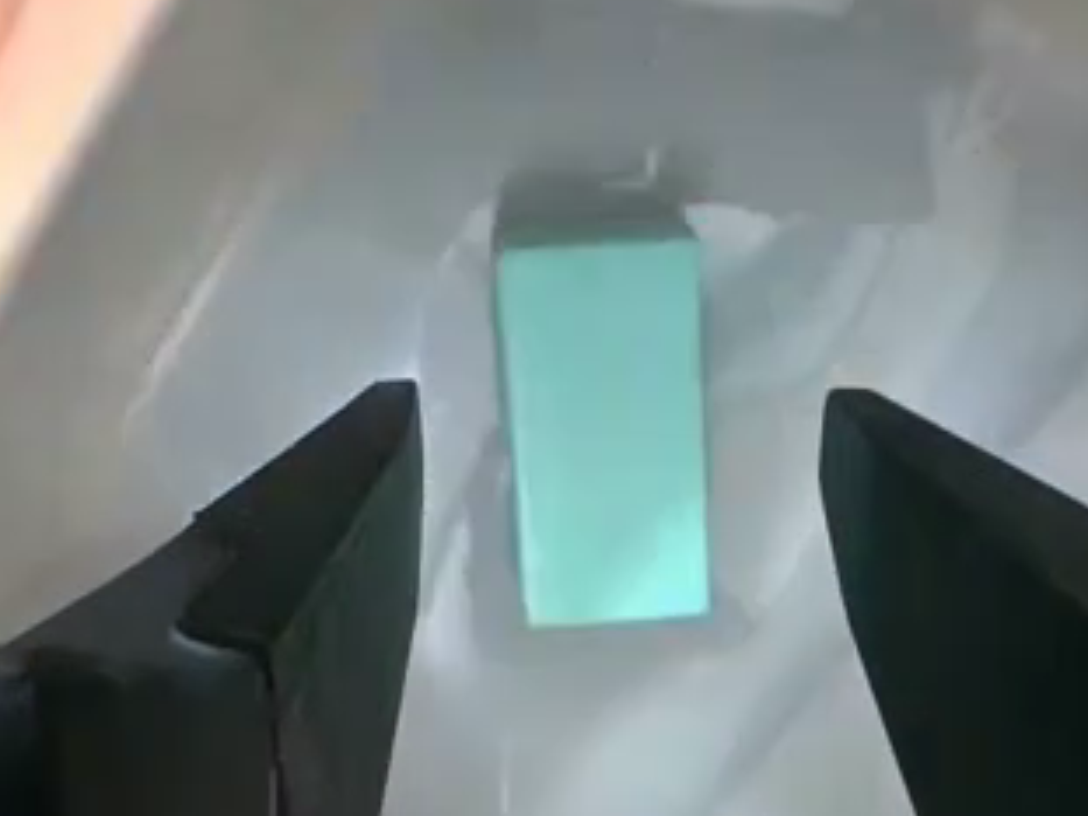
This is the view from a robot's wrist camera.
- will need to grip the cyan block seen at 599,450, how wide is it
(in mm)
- 31 mm
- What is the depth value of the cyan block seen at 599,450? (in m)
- 0.169 m
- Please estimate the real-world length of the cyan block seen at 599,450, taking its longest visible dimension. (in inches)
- 2.8 in
